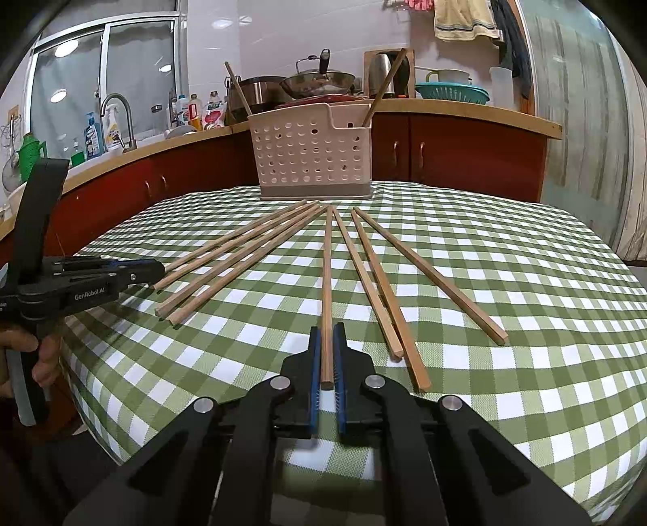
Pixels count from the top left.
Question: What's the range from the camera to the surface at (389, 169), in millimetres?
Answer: 633 mm

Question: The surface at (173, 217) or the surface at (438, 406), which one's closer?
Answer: the surface at (438, 406)

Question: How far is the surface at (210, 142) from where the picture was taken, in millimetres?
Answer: 803 mm

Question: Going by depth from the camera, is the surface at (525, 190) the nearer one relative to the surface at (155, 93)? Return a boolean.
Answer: true

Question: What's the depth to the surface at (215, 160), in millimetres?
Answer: 853 mm

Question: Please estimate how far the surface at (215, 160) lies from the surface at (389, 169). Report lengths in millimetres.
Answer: 678 mm

